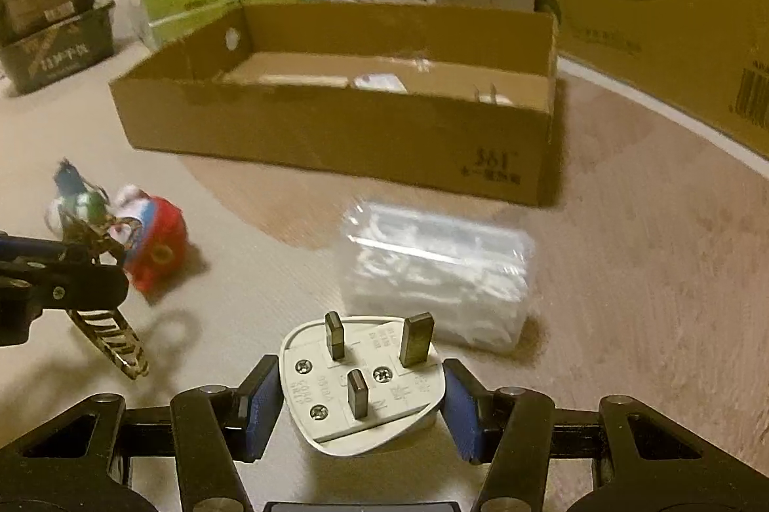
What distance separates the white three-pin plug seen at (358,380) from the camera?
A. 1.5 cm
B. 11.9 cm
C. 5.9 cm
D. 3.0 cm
B
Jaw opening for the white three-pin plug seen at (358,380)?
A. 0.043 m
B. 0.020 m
A
